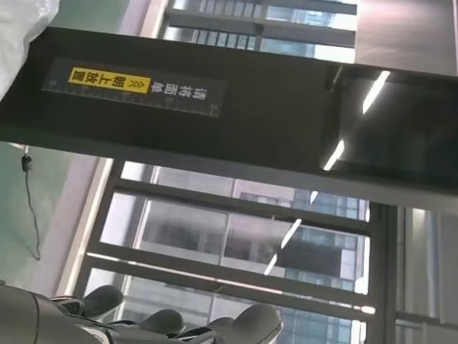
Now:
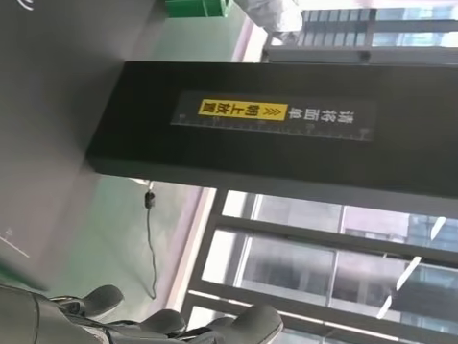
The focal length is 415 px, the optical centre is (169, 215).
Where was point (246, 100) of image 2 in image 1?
[113, 71]
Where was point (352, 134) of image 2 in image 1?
[204, 109]
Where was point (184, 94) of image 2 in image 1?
[56, 61]
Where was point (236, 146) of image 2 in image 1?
[104, 116]
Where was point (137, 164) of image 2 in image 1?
[13, 129]
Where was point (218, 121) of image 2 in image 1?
[86, 90]
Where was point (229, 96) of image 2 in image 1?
[98, 66]
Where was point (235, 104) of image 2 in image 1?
[103, 74]
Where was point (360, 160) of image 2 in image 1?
[210, 134]
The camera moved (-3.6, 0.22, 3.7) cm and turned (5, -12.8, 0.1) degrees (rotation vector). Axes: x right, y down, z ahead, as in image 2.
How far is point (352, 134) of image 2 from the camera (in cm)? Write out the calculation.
In image 1: (204, 109)
Lens distortion: small
Without the rotation = (204, 109) rotated by (-5, 12.8, -0.1) degrees = (299, 143)
Parallax in x = 299 - 352 = -53 px
Pixels from centre = 299 - 169 = 130 px
Depth = (focal length · move right - pixels from centre · move ahead) / parallax = (415 · (-3.6) - 130 · 3.7) / (-53) = (-1494 - 481) / (-53) = -1975 / (-53) = 37.3 cm
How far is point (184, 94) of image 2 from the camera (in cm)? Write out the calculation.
In image 1: (56, 61)
Lens distortion: small
Without the rotation = (56, 61) rotated by (-5, 12.8, -0.1) degrees = (153, 106)
Parallax in x = 153 - 184 = -31 px
Pixels from centre = 153 - 169 = -16 px
Depth = (focal length · move right - pixels from centre · move ahead) / parallax = (415 · (-3.6) - (-16) · 3.7) / (-31) = (-1494 - (-59.2)) / (-31) = -1434.8 / (-31) = 46.3 cm
